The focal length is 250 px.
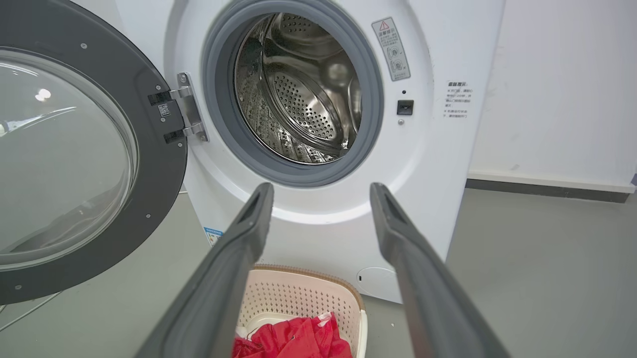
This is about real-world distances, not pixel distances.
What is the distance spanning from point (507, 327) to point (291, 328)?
47.8cm

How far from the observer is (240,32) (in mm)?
420

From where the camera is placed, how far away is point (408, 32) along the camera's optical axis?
312 millimetres

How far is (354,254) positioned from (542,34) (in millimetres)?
836

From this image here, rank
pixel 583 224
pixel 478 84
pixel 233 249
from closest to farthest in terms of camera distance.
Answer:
pixel 233 249, pixel 478 84, pixel 583 224

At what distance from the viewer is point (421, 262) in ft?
0.239

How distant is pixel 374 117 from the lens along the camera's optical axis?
0.386m

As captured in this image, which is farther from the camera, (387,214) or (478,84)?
(478,84)

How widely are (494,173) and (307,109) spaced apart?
0.740 metres

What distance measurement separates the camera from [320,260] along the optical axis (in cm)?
58.5

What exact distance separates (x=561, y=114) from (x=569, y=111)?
22mm

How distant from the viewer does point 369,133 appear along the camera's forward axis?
0.401m

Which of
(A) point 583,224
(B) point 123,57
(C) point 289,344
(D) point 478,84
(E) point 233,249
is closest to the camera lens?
(E) point 233,249

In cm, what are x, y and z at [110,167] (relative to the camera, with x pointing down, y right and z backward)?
(-1.7, -34.2, -40.3)

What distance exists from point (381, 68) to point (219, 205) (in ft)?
1.572

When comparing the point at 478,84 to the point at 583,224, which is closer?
the point at 478,84

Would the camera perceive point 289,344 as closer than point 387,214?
No

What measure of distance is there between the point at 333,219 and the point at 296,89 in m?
0.492

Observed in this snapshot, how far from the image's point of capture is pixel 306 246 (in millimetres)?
574

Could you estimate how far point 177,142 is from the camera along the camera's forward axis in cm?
48.6

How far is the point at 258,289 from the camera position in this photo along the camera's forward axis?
1.875ft

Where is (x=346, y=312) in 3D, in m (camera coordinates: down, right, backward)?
(0.286, 0.066, -0.520)

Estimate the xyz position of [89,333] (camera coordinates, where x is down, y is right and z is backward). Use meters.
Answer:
(0.404, -0.583, -0.604)
